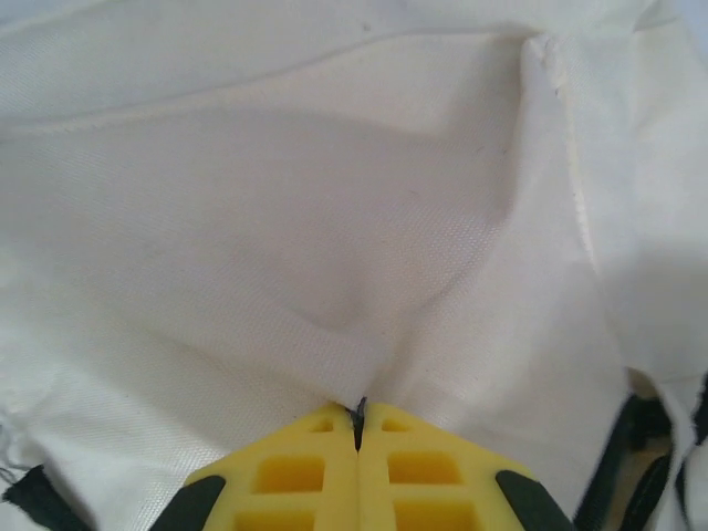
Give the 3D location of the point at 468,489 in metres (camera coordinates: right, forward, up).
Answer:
(0.016, 0.059, -0.031)

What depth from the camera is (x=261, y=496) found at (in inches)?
2.32

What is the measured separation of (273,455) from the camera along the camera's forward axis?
7.0cm

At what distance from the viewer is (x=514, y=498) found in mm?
57

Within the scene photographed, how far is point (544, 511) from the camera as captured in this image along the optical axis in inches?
2.13

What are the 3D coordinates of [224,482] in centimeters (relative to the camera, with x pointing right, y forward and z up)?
(-1.9, 6.2, -3.1)

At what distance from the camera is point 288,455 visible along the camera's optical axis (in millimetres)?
71

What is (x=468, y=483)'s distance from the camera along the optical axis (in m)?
0.061

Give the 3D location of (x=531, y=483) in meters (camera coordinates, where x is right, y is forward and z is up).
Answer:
(0.025, 0.060, -0.031)

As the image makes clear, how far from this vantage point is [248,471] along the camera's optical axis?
0.064m

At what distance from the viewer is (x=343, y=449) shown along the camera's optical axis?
0.231 ft

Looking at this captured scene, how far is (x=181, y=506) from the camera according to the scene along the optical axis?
0.056 m
